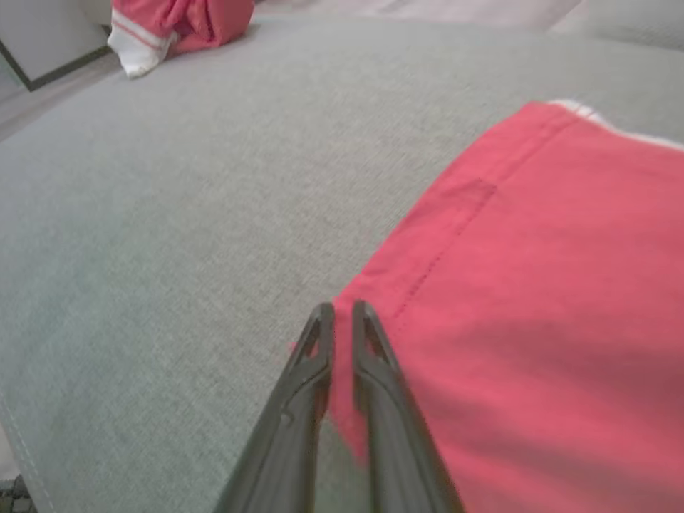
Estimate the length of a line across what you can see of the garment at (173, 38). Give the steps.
Actual span ≈ 13.2 cm
Edge pixels: (109, 38), (234, 38)
Span in pixels = 234 - 109 = 125 px
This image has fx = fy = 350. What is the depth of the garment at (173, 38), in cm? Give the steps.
Distance = focal length × actual span / span in pixels = 350 × 13.2 / 125 = 37.0 cm
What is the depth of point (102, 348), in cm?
16.4
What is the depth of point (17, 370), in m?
0.177
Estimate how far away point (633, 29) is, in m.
0.363
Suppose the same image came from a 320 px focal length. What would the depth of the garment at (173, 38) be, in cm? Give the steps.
Distance = focal length × actual span / span in pixels = 320 × 13.2 / 125 = 33.8 cm
